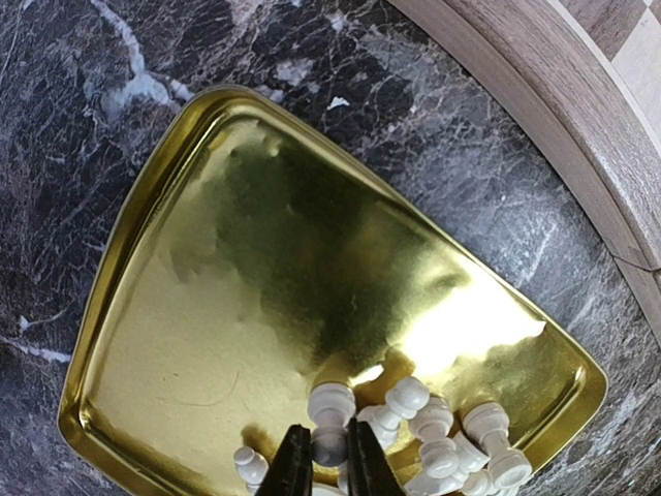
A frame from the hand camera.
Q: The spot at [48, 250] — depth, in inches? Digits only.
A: 4.4
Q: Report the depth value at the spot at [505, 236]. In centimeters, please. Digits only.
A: 10.0
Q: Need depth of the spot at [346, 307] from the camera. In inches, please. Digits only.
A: 4.2
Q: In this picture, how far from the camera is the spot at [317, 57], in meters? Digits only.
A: 0.091
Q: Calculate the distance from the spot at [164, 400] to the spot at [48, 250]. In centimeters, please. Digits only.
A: 7.6
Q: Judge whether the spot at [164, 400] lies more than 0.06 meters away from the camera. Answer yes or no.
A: yes
